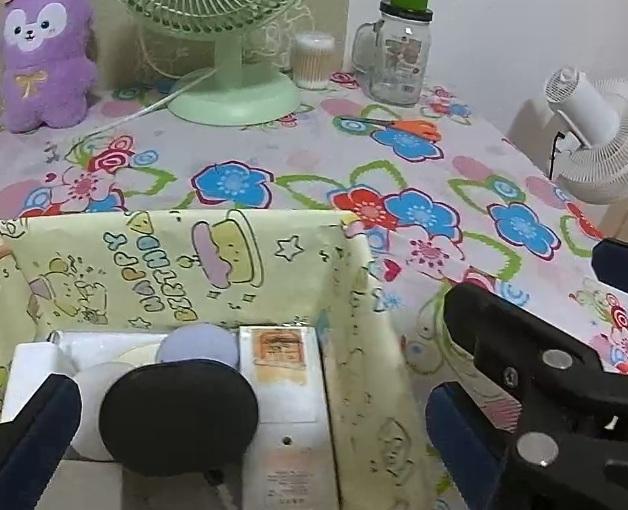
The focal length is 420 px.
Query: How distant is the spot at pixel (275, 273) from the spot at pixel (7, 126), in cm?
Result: 47.1 centimetres
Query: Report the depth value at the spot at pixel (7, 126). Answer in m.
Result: 0.423 metres
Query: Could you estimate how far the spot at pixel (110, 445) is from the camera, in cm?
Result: 15.2 centimetres
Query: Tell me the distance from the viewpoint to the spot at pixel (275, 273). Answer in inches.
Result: 8.4 inches
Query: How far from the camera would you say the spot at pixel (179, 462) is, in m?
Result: 0.155 metres
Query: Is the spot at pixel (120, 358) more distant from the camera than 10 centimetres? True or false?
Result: true
